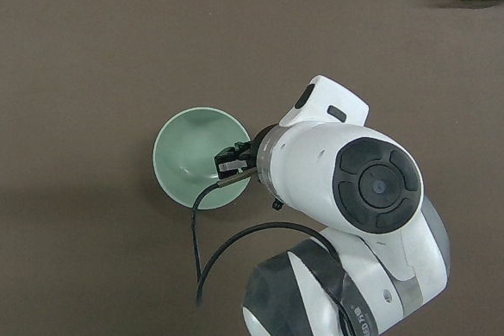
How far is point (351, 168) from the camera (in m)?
0.434
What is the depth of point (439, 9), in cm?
87.8
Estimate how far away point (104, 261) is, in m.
0.836
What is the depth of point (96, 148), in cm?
85.0
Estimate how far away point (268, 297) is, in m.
0.466
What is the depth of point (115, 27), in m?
0.875
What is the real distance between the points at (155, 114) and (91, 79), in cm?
10.8
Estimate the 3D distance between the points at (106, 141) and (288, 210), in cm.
27.9
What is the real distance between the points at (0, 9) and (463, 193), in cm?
72.6
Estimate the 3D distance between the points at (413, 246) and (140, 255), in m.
0.471
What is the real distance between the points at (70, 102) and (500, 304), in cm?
66.9
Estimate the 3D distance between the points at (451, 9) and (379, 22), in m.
0.108
